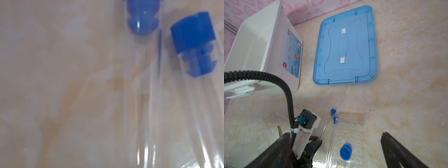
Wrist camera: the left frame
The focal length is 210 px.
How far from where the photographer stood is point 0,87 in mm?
96

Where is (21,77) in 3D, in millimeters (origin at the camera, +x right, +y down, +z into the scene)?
(-37, -2, 95)

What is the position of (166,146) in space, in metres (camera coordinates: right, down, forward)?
(0.024, 0.026, 0.088)

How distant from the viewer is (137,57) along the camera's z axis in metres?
0.091

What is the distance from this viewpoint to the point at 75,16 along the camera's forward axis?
9.4cm

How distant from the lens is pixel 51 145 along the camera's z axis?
0.304 ft

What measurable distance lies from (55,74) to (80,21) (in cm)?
2.3

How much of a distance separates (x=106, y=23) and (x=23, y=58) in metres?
0.037

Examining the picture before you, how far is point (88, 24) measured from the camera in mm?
94

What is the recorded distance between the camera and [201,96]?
8.8 cm

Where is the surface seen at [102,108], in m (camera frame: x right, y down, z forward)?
(-0.004, 0.010, 0.091)

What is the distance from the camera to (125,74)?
0.300 feet

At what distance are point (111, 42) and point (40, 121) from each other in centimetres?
4.4

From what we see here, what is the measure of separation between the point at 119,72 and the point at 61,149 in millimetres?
40

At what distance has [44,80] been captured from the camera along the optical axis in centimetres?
9.4

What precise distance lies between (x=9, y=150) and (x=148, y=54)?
0.233ft

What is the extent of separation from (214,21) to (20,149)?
97 millimetres

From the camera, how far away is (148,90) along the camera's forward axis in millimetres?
90
